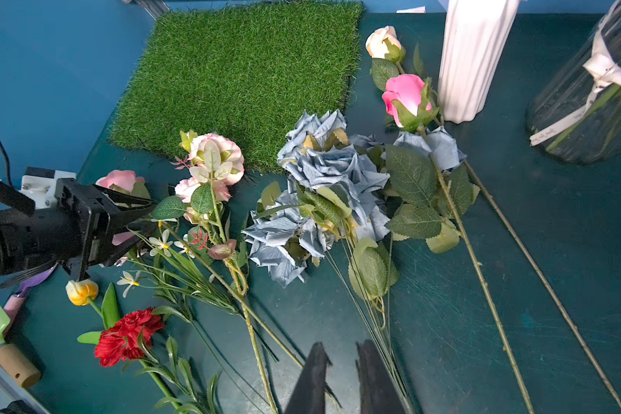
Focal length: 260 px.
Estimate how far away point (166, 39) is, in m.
0.562
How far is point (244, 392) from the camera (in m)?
0.316
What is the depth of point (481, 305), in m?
0.278
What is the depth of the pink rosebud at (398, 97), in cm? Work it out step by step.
True size ≈ 4.2 cm
Edges: (384, 92), (419, 105)
Size in pixels = sqrt((419 - 384)^2 + (105 - 92)^2) = 37 px
Depth = focal length * true size / size in pixels = 260 * 4.2 / 37 = 29.5 cm
